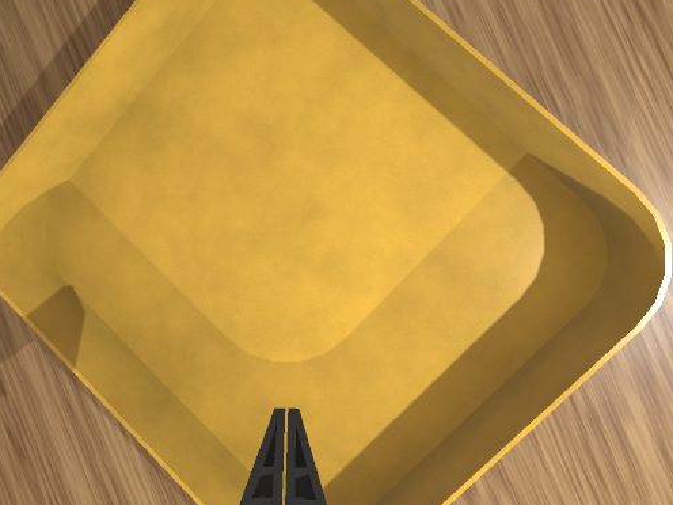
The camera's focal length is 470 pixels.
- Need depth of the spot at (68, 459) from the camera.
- around 306 millimeters
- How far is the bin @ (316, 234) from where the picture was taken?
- around 281 millimeters
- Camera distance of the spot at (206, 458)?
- around 271 millimeters
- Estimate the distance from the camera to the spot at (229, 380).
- around 290 millimeters
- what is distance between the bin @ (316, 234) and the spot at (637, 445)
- around 212 millimeters
